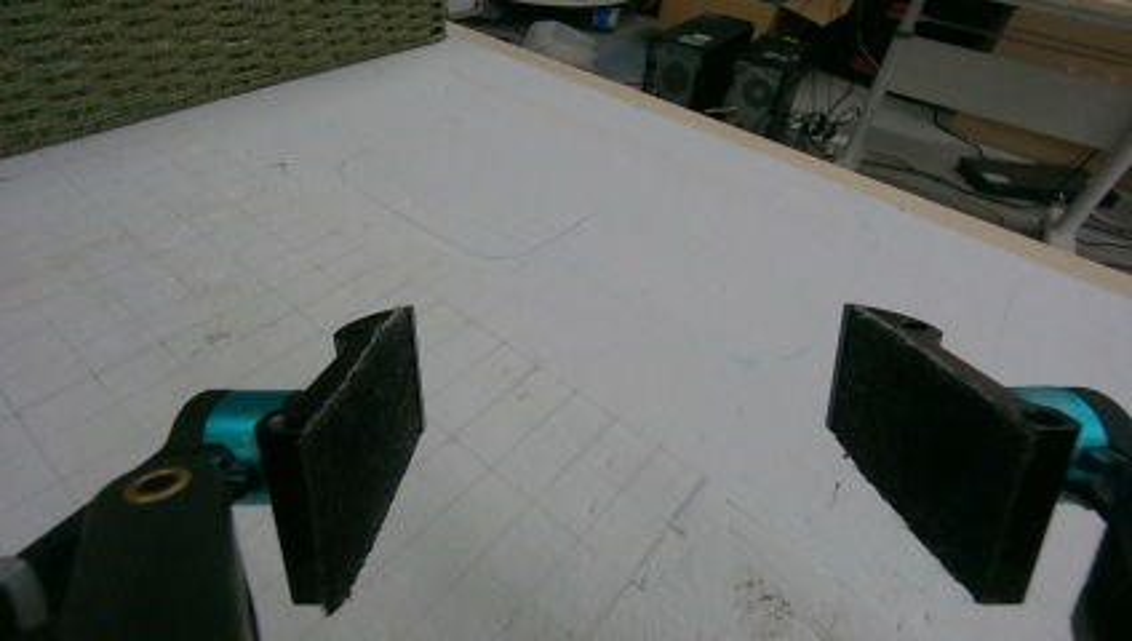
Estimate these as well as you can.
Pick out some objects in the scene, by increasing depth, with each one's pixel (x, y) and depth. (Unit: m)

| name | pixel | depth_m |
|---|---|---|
| green woven basket | [68, 68] | 0.321 |
| black electronic device | [687, 65] | 1.566 |
| black electronic device | [767, 73] | 1.572 |
| black electronic device | [1037, 182] | 1.826 |
| cardboard box | [1074, 46] | 1.914 |

